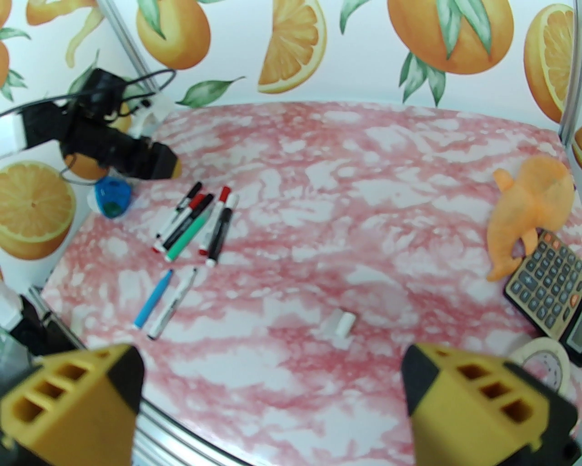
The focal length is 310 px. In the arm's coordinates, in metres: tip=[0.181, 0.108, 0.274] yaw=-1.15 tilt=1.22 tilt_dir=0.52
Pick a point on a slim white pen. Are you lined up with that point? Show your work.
Slim white pen: pixel (173, 303)
Going straight down, the gripper lands at: (345, 415)
Error right in the image ≈ -0.248 m
Error up in the image ≈ 0.180 m
Image right, in the arm's axes = (cos(yaw), sin(yaw)) = (cos(-1.15), sin(-1.15)) = (0.408, -0.913)
Image up, in the arm's axes = (-sin(yaw), cos(yaw)) = (0.913, 0.408)
Move = error right × image right + error up × image up = -0.248 × (0.408, -0.913) + 0.180 × (0.913, 0.408) = (0.063, 0.300) m
Target = tip + move = (0.181, 0.108) + (0.063, 0.300) = (0.244, 0.408) m
Distance to move = √(0.063² + 0.300²) = 0.307 m
Lined up (within 0.02 m)? 0.307 ≥ 0.02, so no
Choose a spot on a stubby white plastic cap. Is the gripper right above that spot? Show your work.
Stubby white plastic cap: pixel (345, 323)
Going straight down, the gripper lands at: (345, 415)
Error right in the image ≈ 0.012 m
Error up in the image ≈ 0.114 m
Image right, in the arm's axes = (cos(yaw), sin(yaw)) = (cos(-1.15), sin(-1.15)) = (0.408, -0.913)
Image up, in the arm's axes = (-sin(yaw), cos(yaw)) = (0.913, 0.408)
Move = error right × image right + error up × image up = 0.012 × (0.408, -0.913) + 0.114 × (0.913, 0.408) = (0.109, 0.036) m
Target = tip + move = (0.181, 0.108) + (0.109, 0.036) = (0.290, 0.144) m
Distance to move = √(0.109² + 0.036²) = 0.115 m
Lined up (within 0.02 m)? 0.115 ≥ 0.02, so no
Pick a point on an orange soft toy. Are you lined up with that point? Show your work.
Orange soft toy: pixel (527, 200)
Going straight down, the gripper lands at: (345, 415)
Error right in the image ≈ 0.298 m
Error up in the image ≈ 0.190 m
Image right, in the arm's axes = (cos(yaw), sin(yaw)) = (cos(-1.15), sin(-1.15)) = (0.408, -0.913)
Image up, in the arm's axes = (-sin(yaw), cos(yaw)) = (0.913, 0.408)
Move = error right × image right + error up × image up = 0.298 × (0.408, -0.913) + 0.190 × (0.913, 0.408) = (0.295, -0.195) m
Target = tip + move = (0.181, 0.108) + (0.295, -0.195) = (0.476, -0.087) m
Distance to move = √(0.295² + (-0.195)²) = 0.354 m
Lined up (within 0.02 m)? 0.354 ≥ 0.02, so no
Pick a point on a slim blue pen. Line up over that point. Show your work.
Slim blue pen: pixel (153, 300)
Going straight down, the gripper lands at: (345, 415)
Error right in the image ≈ -0.285 m
Error up in the image ≈ 0.186 m
Image right, in the arm's axes = (cos(yaw), sin(yaw)) = (cos(-1.15), sin(-1.15)) = (0.408, -0.913)
Image up, in the arm's axes = (-sin(yaw), cos(yaw)) = (0.913, 0.408)
Move = error right × image right + error up × image up = -0.285 × (0.408, -0.913) + 0.186 × (0.913, 0.408) = (0.054, 0.336) m
Target = tip + move = (0.181, 0.108) + (0.054, 0.336) = (0.235, 0.444) m
Distance to move = √(0.054² + 0.336²) = 0.340 m
Lined up before the move (within 0.02 m)? 0.340 ≥ 0.02, so no
